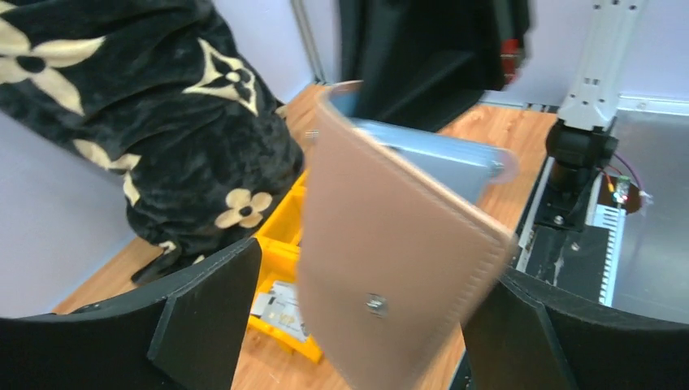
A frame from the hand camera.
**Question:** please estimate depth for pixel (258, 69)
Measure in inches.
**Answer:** Approximately 37.6 inches

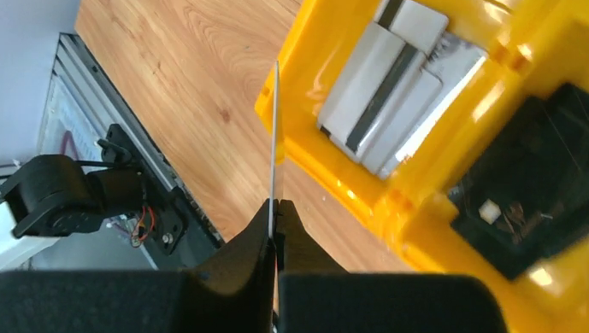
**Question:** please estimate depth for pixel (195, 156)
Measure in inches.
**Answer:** Approximately 17.1 inches

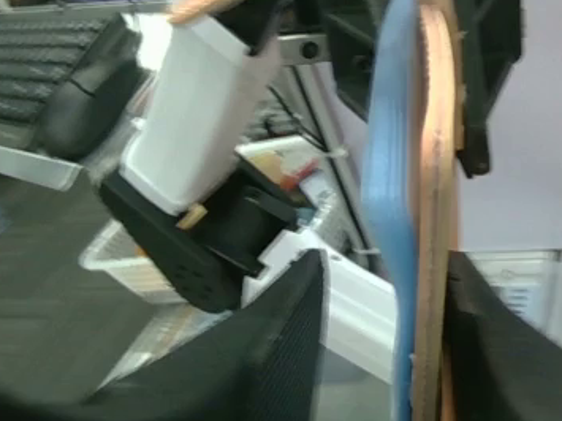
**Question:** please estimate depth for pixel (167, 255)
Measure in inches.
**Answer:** Approximately 19.3 inches

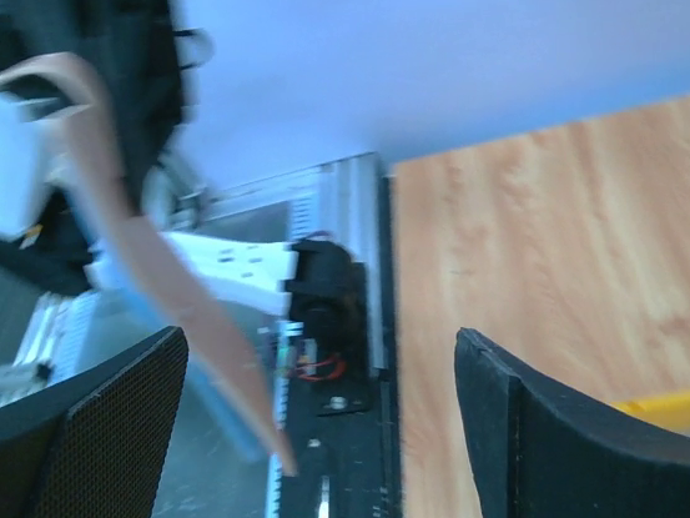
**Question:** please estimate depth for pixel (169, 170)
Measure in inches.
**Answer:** Approximately 32.7 inches

